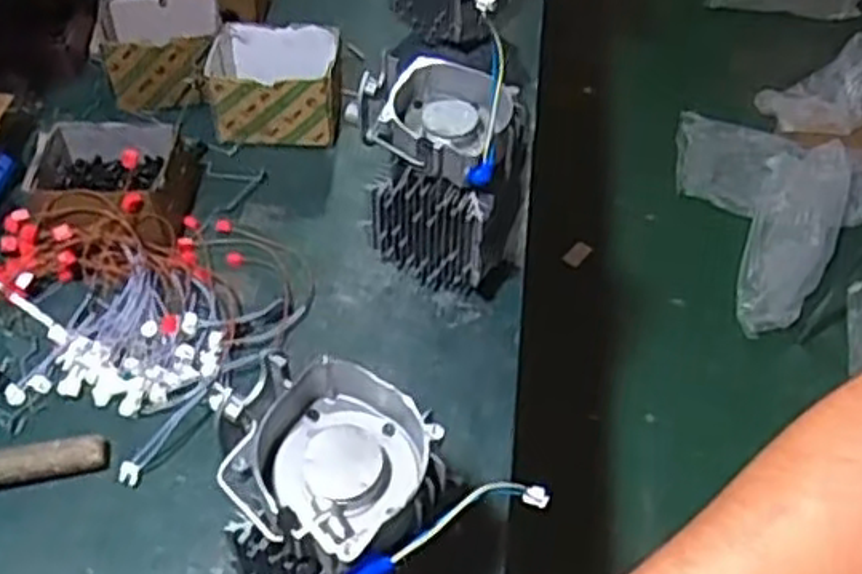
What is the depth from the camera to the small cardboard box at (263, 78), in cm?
104.8
